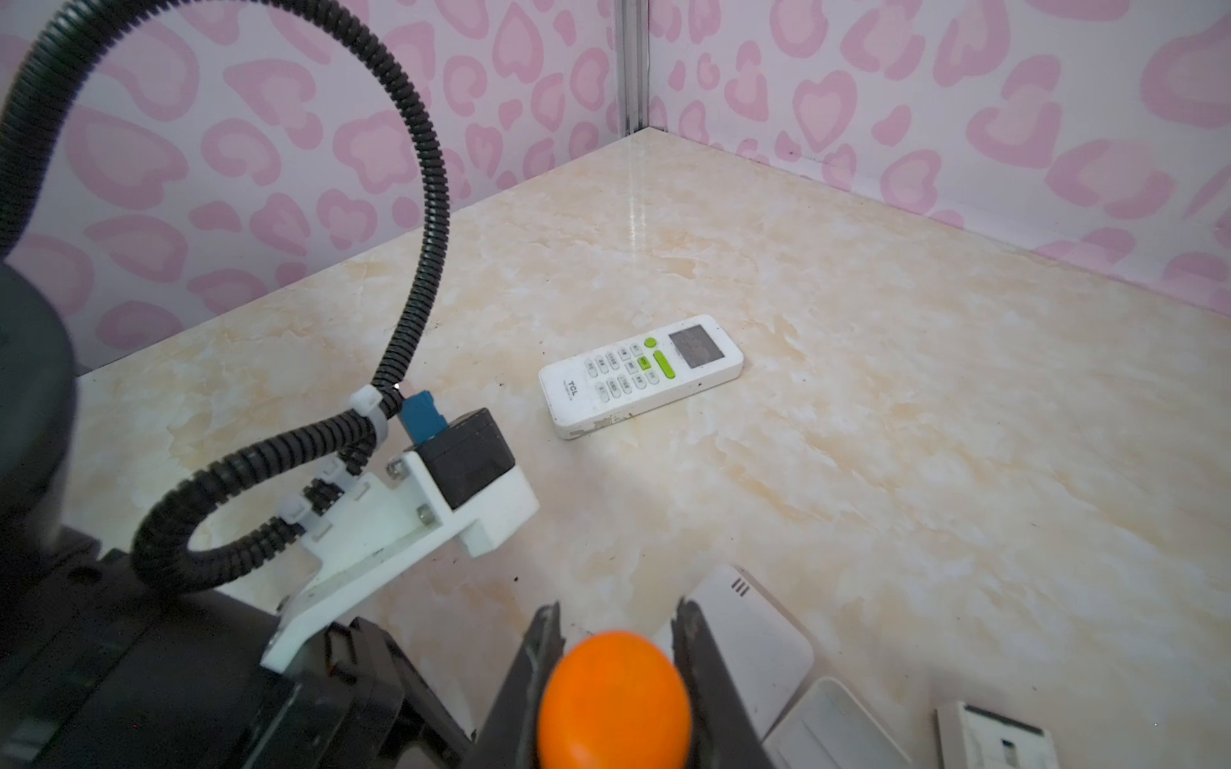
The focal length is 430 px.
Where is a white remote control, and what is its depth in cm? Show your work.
Position in the image: (673, 361)
Edges: (548, 406), (733, 342)
Apparent size = sqrt((733 - 548)^2 + (406 - 342)^2) = 196 px
Physical size ≈ 13.9 cm
Distance = focal length * physical size / apparent size = 430 * 13.9 / 196 = 30.5 cm
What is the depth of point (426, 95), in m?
0.501
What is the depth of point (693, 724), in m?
0.065
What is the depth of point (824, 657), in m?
0.196
